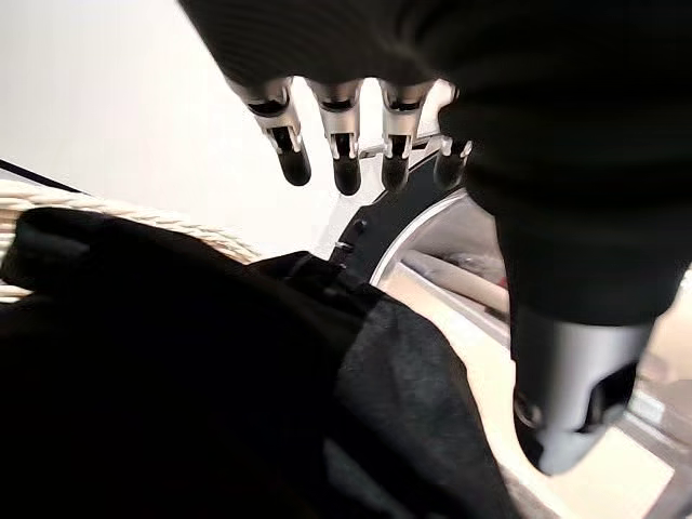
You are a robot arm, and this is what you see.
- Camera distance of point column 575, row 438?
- about 98 mm
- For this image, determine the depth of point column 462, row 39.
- about 54 mm
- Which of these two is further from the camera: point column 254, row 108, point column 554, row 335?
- point column 254, row 108
